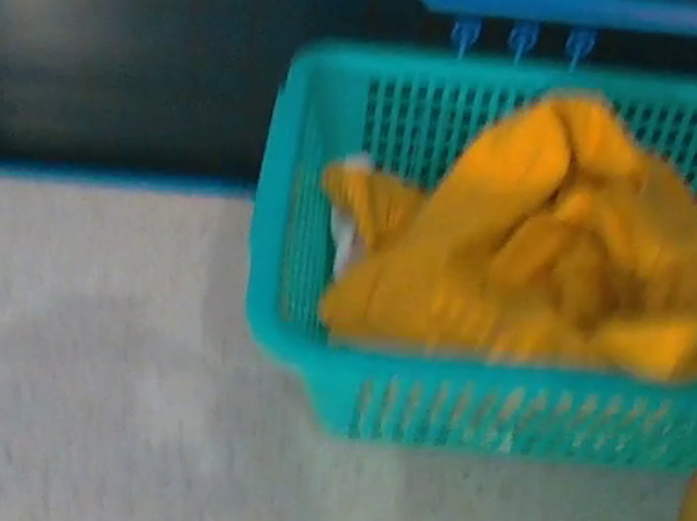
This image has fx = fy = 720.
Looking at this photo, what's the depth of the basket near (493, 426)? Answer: 33.4 centimeters.
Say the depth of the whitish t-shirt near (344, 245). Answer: 42.5 centimeters.
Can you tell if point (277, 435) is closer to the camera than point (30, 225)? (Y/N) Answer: Y.
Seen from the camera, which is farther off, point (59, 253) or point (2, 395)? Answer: Point (59, 253).
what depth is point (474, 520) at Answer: 34.9 centimeters.
